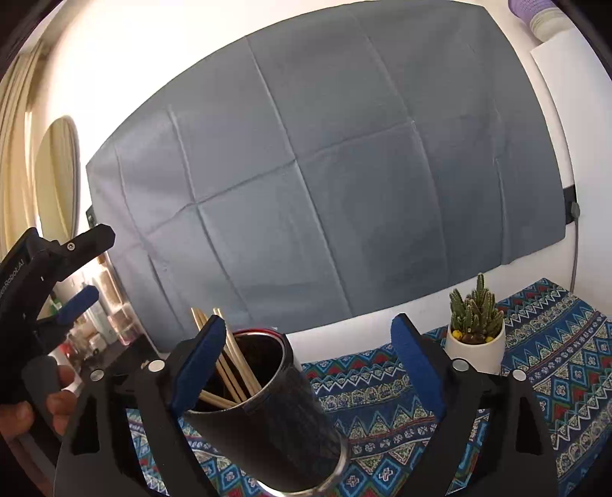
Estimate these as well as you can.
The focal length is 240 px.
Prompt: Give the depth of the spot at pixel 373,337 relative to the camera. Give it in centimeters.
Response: Roughly 38.1 cm from the viewpoint.

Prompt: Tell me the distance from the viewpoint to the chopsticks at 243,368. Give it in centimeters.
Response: Around 18.7 cm.

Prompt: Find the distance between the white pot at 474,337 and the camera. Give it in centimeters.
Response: About 19.1 cm.

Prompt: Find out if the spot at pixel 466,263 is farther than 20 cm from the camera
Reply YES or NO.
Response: YES

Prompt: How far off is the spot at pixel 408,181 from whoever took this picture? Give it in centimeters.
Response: I'd estimate 34.8 cm.

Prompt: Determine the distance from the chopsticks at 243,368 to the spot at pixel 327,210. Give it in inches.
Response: Best guess: 10.9 in.

